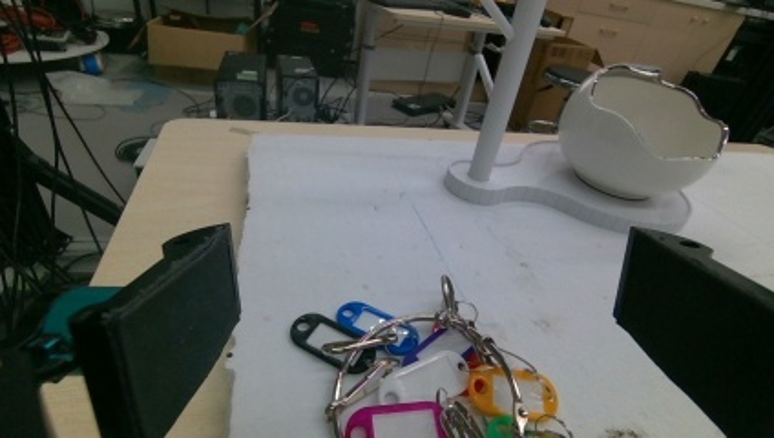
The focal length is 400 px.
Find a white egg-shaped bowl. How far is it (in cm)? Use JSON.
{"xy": [643, 141], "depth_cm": 31.8}
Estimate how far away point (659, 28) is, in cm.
272.3
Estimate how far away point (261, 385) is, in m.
0.182
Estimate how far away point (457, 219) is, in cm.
32.6
